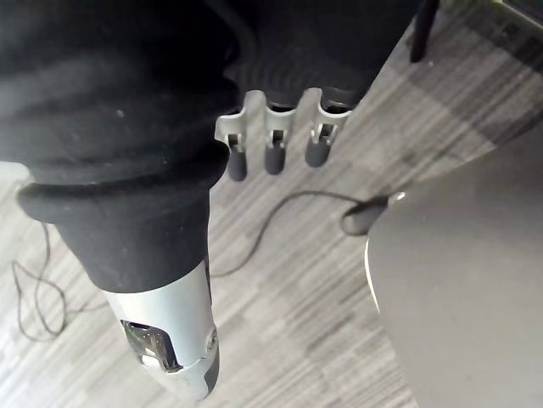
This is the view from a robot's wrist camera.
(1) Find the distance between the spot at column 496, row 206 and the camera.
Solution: 0.149 meters.
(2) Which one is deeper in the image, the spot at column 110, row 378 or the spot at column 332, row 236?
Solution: The spot at column 110, row 378.
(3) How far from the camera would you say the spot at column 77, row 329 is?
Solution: 0.775 meters.
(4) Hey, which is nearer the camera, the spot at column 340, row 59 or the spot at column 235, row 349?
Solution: The spot at column 340, row 59.
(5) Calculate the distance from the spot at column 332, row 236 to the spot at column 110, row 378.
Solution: 0.726 meters.
